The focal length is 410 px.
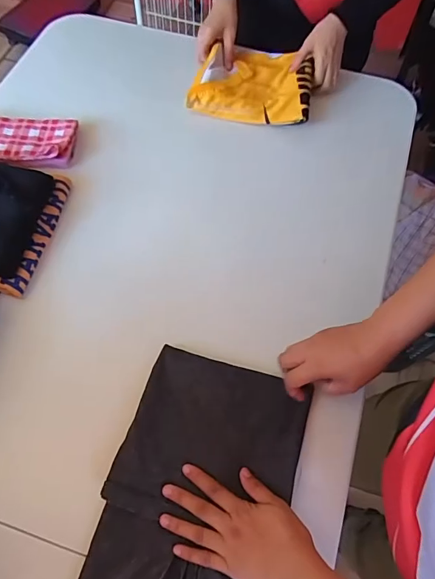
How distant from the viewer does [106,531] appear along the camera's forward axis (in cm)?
42.4

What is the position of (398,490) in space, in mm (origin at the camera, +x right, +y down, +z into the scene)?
(157, 176, 347)

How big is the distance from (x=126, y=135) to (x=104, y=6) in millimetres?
1864

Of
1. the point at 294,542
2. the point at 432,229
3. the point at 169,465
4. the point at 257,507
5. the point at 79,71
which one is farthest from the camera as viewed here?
the point at 432,229

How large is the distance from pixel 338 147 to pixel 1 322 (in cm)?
60.3

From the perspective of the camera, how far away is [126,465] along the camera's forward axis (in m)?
0.461

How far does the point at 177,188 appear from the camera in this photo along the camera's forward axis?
2.247 ft

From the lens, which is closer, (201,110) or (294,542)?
(294,542)

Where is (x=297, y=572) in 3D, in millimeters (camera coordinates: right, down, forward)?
(72, 258, 353)

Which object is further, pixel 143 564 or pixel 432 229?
pixel 432 229

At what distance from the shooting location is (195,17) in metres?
2.298

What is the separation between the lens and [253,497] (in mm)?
439

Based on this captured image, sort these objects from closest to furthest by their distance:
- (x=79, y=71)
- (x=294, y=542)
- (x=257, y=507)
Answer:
1. (x=294, y=542)
2. (x=257, y=507)
3. (x=79, y=71)

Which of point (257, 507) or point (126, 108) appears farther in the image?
point (126, 108)

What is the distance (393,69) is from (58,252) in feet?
7.145

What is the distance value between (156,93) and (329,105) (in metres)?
0.365

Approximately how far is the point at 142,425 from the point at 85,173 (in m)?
0.418

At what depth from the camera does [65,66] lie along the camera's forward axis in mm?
863

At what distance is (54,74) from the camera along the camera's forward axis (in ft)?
2.857

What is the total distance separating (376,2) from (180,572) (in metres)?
0.947

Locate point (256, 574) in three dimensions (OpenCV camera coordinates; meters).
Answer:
(0.039, 0.283, 0.382)

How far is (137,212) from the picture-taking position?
0.668 meters

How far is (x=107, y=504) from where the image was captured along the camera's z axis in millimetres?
437
